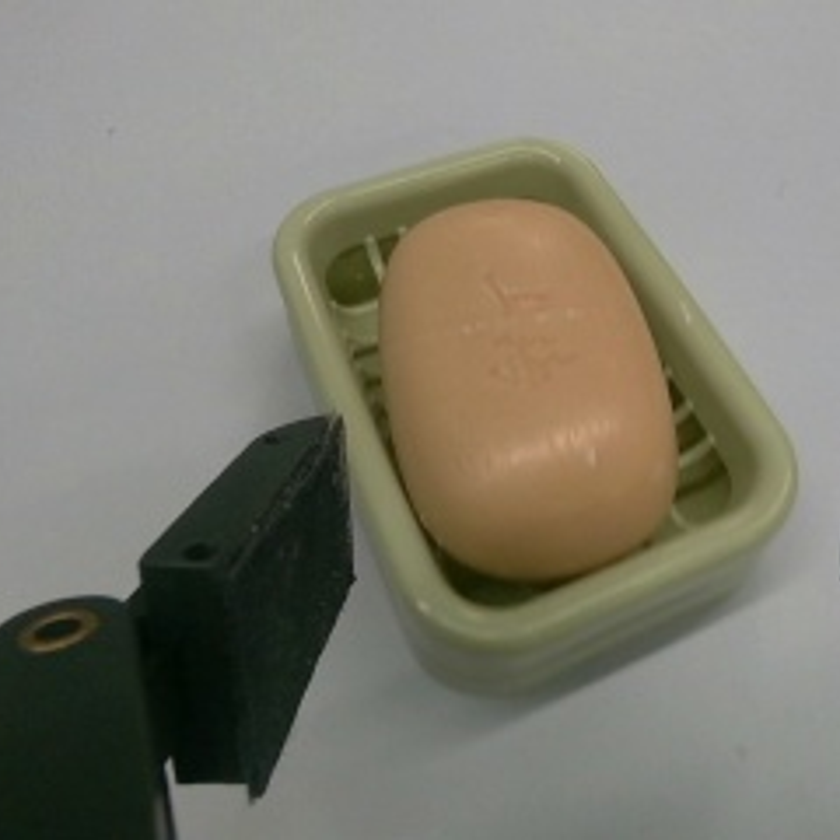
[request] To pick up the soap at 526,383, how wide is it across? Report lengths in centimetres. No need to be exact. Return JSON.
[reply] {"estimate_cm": 5}
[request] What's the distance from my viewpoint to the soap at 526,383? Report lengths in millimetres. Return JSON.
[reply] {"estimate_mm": 146}
